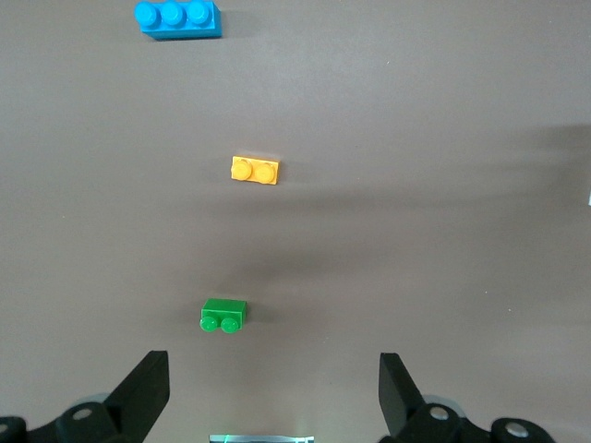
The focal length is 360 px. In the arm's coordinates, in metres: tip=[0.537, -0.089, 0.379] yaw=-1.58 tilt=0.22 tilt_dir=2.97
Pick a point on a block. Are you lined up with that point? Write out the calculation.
Block: pixel (196, 18)
Going straight down, the gripper lands at: (300, 189)
Offset right in the image ≈ -0.122 m
Offset up in the image ≈ 0.221 m
Image right, in the arm's axes = (cos(yaw), sin(yaw)) = (cos(-1.58), sin(-1.58)) = (-0.009, -1.000)
Image up, in the arm's axes = (-sin(yaw), cos(yaw)) = (1.000, -0.009)
Move = offset right * image right + offset up * image up = -0.122 * (-0.009, -1.000) + 0.221 * (1.000, -0.009) = (0.222, 0.120) m
New position = tip + move = (0.537, -0.089) + (0.222, 0.120) = (0.759, 0.031) m
Distance to move = sqrt(0.222^2 + 0.120^2) = 0.252 m
Lined up (within 0.02 m)? 0.252 >= 0.02, so no
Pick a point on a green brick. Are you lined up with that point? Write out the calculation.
Green brick: pixel (226, 314)
Going straight down, the gripper lands at: (300, 189)
Offset right in the image ≈ -0.114 m
Offset up in the image ≈ -0.184 m
Image right, in the arm's axes = (cos(yaw), sin(yaw)) = (cos(-1.58), sin(-1.58)) = (-0.009, -1.000)
Image up, in the arm's axes = (-sin(yaw), cos(yaw)) = (1.000, -0.009)
Move = offset right * image right + offset up * image up = -0.114 * (-0.009, -1.000) + (-0.184) * (1.000, -0.009) = (-0.183, 0.116) m
New position = tip + move = (0.537, -0.089) + (-0.183, 0.116) = (0.354, 0.027) m
Distance to move = sqrt((-0.183)^2 + 0.116^2) = 0.217 m
Lined up (within 0.02 m)? 0.217 >= 0.02, so no
